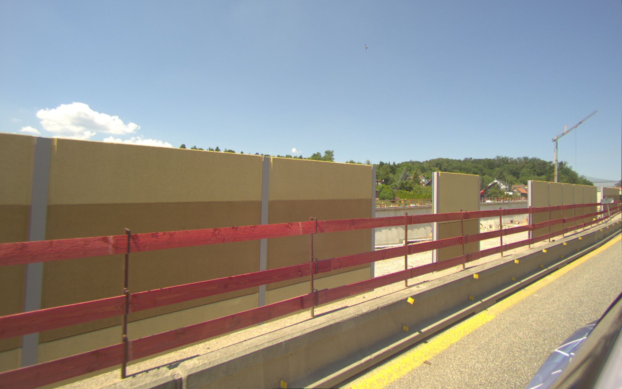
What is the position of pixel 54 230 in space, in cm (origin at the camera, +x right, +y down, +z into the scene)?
(-482, 74, 616)

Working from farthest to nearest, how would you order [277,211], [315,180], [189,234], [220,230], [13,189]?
[315,180] → [277,211] → [220,230] → [189,234] → [13,189]

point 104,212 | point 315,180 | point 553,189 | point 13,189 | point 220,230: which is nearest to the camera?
point 13,189

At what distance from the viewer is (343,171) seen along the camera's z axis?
1138 cm

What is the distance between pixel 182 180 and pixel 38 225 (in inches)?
111

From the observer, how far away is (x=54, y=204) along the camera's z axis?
618 centimetres

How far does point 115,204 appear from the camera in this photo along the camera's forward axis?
6827 millimetres

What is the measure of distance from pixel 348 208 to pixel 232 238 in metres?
4.61

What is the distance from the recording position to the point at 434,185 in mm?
15740

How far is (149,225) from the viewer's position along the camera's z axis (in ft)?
23.8

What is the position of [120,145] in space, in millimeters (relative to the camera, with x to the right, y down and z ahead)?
(-3999, -942, 6914)

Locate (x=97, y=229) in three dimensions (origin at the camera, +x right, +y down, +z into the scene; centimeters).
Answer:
(-429, 76, 658)

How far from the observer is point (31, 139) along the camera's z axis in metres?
5.98

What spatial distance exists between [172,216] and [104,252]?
4.94 ft

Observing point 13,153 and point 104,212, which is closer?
point 13,153

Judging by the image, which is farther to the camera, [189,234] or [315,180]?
[315,180]

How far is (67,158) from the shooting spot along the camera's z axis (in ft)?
20.8

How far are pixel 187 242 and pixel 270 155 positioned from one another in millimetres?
3307

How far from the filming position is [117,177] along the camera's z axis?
22.6ft

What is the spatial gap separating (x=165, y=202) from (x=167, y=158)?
1.00m

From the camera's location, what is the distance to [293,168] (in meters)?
9.93

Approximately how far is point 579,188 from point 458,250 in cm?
2899

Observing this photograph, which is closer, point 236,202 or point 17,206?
point 17,206
